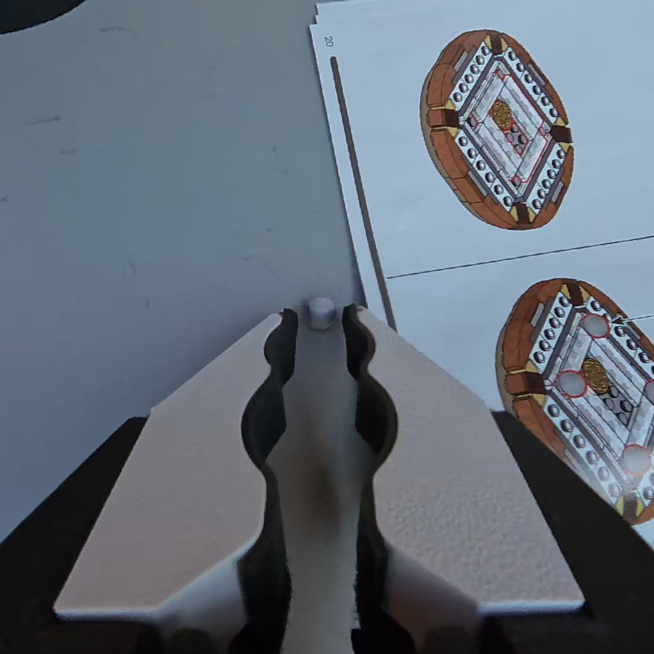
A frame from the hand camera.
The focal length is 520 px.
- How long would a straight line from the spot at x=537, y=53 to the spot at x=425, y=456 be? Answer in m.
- 0.165m
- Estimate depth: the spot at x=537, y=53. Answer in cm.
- 18.7cm
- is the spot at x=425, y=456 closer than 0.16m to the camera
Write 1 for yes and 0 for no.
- 1
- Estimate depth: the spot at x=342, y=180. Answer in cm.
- 17.2cm
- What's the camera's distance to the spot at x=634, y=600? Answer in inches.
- 2.4in
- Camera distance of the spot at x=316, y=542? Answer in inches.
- 5.7in
